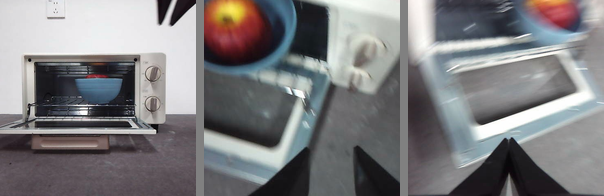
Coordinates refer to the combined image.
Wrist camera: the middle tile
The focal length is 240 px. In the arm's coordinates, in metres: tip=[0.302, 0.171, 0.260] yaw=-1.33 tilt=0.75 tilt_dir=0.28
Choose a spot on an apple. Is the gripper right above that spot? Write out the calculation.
Apple: pixel (233, 23)
Where the gripper would land: (335, 179)
Offset right in the image ≈ -0.104 m
Offset up in the image ≈ 0.144 m
Image right, in the arm's axes = (cos(yaw), sin(yaw)) = (cos(-1.33), sin(-1.33)) = (0.238, -0.971)
Image up, in the arm's axes = (-sin(yaw), cos(yaw)) = (0.971, 0.238)
Move = offset right × image right + offset up × image up = -0.104 × (0.238, -0.971) + 0.144 × (0.971, 0.238) = (0.115, 0.135) m
New position = tip + move = (0.302, 0.171) + (0.115, 0.135) = (0.417, 0.306) m
Distance to move = √(0.115² + 0.135²) = 0.177 m
Lined up (within 0.02 m)? 0.177 ≥ 0.02, so no
